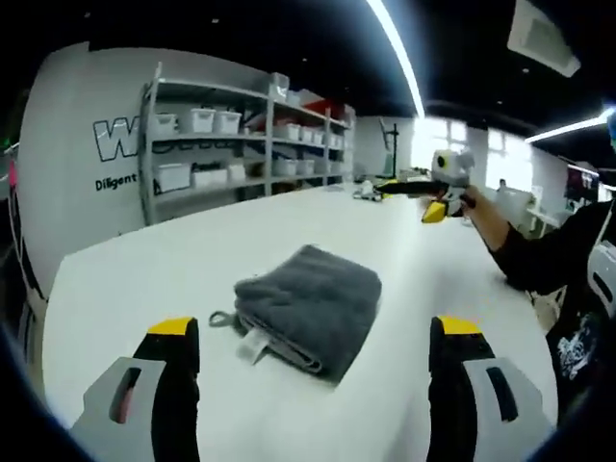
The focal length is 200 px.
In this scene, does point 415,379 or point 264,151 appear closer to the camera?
point 415,379

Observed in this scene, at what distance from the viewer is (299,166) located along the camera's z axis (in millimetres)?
3407

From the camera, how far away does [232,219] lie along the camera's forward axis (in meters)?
0.721

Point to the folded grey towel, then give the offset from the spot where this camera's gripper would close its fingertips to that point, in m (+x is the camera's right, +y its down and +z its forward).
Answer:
[311,305], offset (0.002, 0.044, 0.120)

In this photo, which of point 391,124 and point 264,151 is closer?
point 264,151

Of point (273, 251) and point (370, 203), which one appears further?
point (370, 203)

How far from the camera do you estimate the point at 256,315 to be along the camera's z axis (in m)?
0.226

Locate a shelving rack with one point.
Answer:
(241, 134)

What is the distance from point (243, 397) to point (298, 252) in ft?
0.856

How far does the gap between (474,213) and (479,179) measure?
19.316ft

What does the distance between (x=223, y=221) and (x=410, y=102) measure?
5.705 metres

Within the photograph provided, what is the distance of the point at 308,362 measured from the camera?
189 mm

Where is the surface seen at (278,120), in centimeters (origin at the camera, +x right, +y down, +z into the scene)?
(-54.1, -179.1, 296.8)

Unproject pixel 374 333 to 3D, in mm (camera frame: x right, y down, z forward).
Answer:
(89, 146, 253)

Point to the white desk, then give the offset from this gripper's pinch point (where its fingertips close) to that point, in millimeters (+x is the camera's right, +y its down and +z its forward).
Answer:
[192,261], offset (-275, 22, 292)

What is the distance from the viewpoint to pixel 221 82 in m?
2.120

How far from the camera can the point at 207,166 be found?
7.462 feet

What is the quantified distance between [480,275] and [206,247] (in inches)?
28.31

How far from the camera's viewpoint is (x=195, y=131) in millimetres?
1532

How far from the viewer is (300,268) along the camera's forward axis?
323 mm
